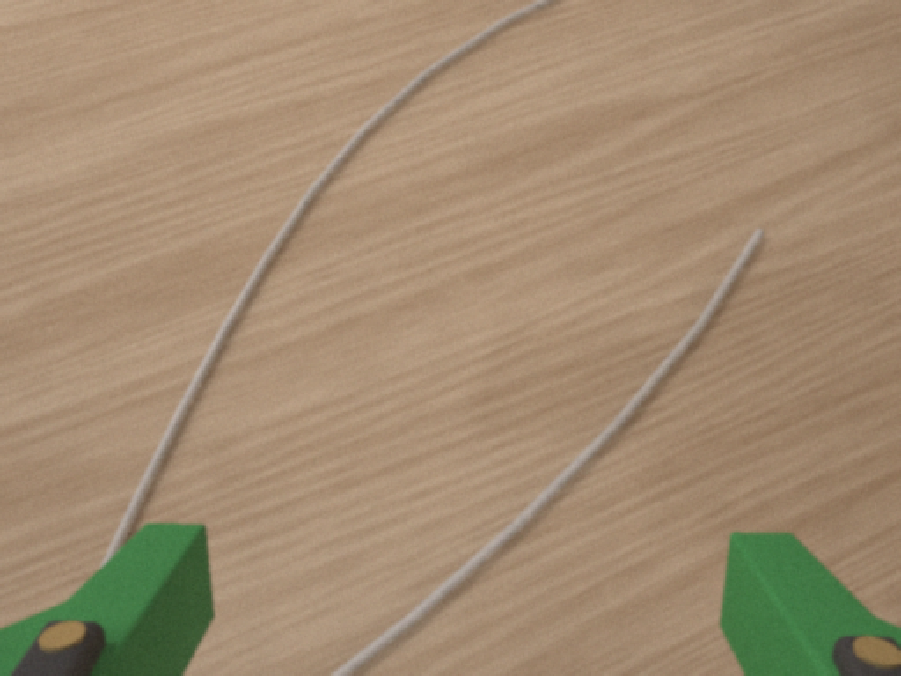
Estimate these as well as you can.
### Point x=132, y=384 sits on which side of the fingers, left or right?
Left

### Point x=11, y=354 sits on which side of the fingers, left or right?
Left

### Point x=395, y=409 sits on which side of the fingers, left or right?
Left

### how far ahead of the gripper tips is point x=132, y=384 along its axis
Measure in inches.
4.6 inches

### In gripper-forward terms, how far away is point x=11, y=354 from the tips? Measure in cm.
12.2 centimetres

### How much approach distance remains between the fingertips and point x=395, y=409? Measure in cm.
11.2 centimetres

